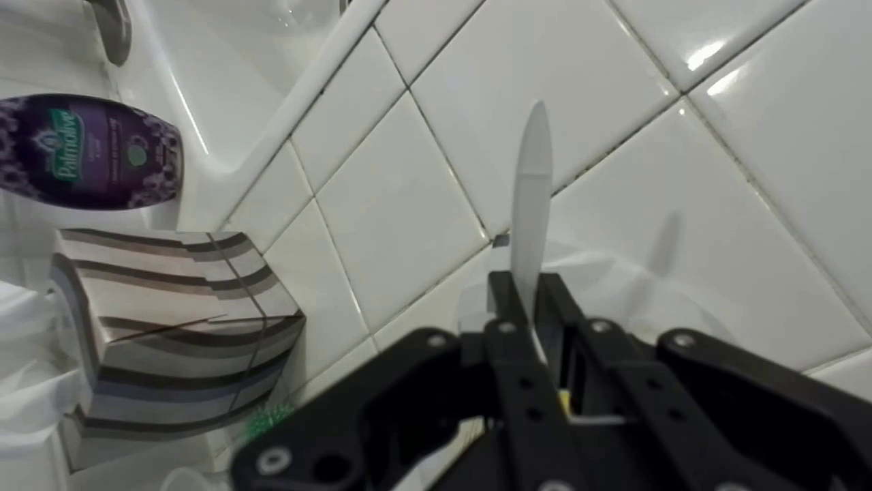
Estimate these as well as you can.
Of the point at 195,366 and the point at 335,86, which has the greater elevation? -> The point at 195,366
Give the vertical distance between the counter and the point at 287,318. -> 0.7 inches
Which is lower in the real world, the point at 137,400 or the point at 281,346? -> The point at 281,346
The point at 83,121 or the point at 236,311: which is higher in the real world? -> The point at 83,121
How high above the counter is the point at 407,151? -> 0.0 inches
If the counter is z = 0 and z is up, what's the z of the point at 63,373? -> 5.4 inches
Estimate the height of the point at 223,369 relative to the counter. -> 2.2 inches
